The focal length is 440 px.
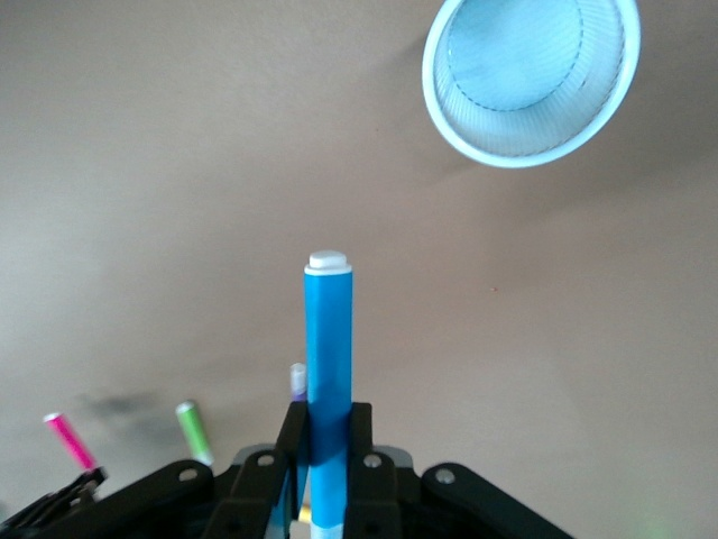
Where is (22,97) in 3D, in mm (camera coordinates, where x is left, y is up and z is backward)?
(292, 150, -371)

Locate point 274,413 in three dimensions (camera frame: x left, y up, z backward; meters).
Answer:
(0.107, -0.175, -0.531)

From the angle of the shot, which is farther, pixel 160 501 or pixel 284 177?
pixel 284 177

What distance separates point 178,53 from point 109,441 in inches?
24.12

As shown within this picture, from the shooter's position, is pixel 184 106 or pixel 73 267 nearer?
pixel 184 106

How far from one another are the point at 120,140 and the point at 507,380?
1.352ft

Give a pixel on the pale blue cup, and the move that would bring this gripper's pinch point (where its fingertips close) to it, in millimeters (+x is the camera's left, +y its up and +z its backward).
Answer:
(528, 73), offset (-115, 182, -104)

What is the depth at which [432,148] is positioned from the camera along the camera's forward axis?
313mm

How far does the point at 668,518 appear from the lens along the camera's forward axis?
468 millimetres

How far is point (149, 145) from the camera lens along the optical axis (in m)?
0.367

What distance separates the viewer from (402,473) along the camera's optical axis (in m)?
0.120

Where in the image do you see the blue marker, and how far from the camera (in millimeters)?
[328,347], 135 millimeters

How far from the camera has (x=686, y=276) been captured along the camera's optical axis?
320 millimetres

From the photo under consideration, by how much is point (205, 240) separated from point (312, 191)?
0.411ft

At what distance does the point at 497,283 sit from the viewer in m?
0.361

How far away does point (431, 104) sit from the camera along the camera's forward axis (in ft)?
0.684

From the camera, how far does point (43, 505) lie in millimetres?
473

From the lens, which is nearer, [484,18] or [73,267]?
[484,18]

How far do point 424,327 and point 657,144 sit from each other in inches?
8.93
